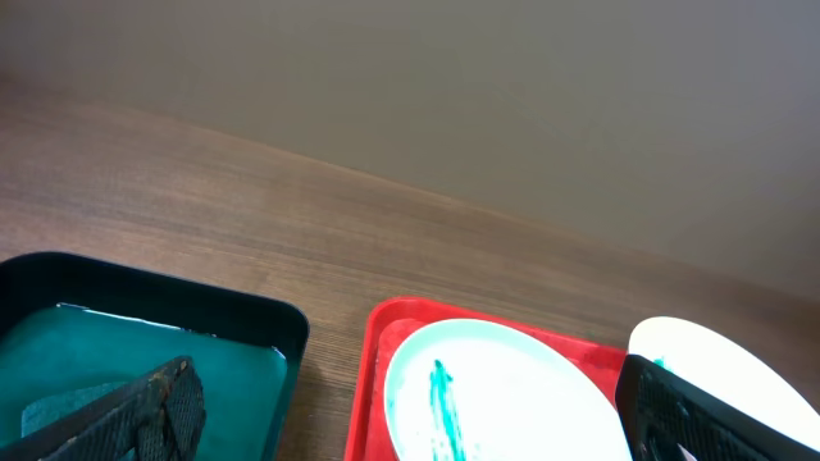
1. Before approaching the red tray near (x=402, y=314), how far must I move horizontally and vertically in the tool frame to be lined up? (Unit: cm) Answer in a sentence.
It's 0.8 centimetres to the left and 15.4 centimetres down in the gripper's frame.
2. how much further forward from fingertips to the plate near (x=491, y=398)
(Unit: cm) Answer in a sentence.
Counting only the direction the gripper points, the plate near (x=491, y=398) is ahead of the jaw tips by 15.8 centimetres.
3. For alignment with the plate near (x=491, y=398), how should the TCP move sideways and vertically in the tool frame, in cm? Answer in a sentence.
The gripper is lined up with the plate near (x=491, y=398) once it moves 6.1 centimetres to the right and 18.3 centimetres down.
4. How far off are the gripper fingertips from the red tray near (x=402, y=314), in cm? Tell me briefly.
Distance from the fingertips to the red tray: 27.3 centimetres.
